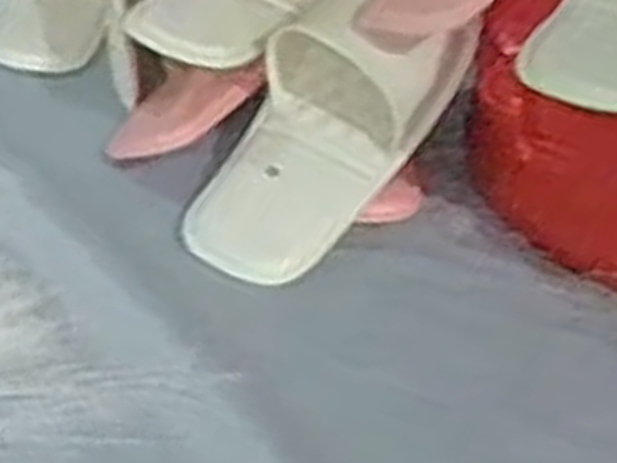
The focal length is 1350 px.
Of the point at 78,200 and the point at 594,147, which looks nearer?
the point at 594,147

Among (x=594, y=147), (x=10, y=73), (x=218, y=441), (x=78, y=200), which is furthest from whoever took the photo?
(x=10, y=73)

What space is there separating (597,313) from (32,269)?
1.055ft

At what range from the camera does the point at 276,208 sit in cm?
81.1

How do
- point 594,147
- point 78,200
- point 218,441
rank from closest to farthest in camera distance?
1. point 218,441
2. point 594,147
3. point 78,200

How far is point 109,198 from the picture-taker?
0.833 meters

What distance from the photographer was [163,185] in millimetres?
831

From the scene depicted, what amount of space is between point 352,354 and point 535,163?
164 millimetres

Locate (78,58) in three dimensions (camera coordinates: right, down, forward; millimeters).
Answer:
(-165, -124, 964)

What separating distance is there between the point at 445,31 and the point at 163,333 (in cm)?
24.1

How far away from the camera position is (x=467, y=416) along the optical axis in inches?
27.57

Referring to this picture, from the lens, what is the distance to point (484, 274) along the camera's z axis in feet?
2.613

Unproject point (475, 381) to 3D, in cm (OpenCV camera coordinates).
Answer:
(8.9, 7.9, 72.0)

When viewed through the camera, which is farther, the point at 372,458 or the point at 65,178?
the point at 65,178

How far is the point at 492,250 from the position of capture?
811 millimetres

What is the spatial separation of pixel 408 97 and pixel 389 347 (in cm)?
16.6

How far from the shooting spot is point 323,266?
0.795 m

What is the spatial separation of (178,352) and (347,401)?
9.5cm

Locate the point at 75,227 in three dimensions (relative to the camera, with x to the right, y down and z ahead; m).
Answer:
(-0.138, -0.003, 0.802)

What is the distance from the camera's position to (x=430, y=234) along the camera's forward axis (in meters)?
0.815

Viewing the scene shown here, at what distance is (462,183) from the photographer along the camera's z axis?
82.2 cm

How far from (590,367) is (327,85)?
24.9cm

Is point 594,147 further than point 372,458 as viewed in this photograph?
Yes
